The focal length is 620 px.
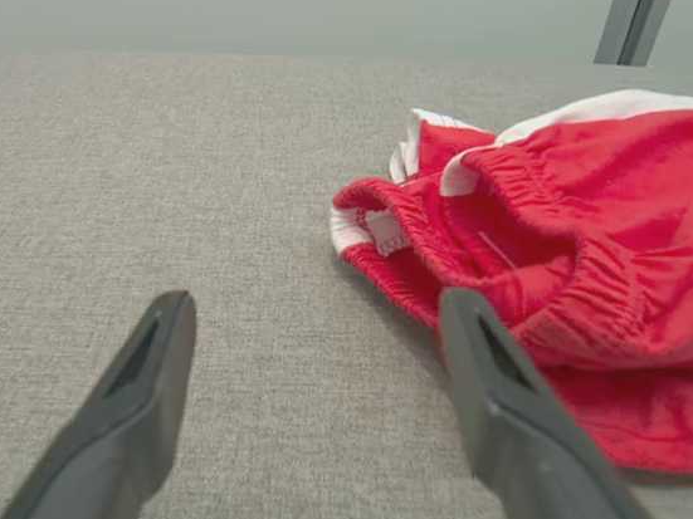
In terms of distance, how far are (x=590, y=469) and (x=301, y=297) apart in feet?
0.49

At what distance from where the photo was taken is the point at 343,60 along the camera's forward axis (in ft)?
1.24

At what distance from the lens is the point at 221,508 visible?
0.16m

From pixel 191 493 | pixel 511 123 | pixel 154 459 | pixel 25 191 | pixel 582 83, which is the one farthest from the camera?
pixel 582 83

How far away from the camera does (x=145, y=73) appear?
14.04 inches

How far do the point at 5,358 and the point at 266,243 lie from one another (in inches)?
3.68

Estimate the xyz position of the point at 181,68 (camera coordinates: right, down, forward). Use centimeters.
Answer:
(-9.9, -11.4, 36.0)

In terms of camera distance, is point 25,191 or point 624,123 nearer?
point 624,123

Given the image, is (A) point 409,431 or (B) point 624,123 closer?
(A) point 409,431

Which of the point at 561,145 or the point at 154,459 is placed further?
the point at 561,145

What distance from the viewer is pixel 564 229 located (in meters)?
0.16

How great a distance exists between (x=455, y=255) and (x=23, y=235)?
0.540 ft

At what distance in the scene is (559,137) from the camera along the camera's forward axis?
202 mm

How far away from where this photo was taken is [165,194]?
0.837 feet

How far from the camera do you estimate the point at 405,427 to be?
17.7cm

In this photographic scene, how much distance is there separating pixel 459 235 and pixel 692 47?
0.59 m

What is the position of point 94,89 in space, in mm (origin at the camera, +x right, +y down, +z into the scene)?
(-141, -95, 335)

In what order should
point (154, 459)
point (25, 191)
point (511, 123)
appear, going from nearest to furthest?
point (154, 459) → point (25, 191) → point (511, 123)

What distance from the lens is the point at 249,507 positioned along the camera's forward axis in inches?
6.29

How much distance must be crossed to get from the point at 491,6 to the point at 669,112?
0.43m

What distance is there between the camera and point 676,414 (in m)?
0.16

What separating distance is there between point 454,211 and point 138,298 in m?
0.11

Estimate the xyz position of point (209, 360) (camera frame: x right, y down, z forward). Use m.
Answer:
(-0.043, 0.031, 0.192)
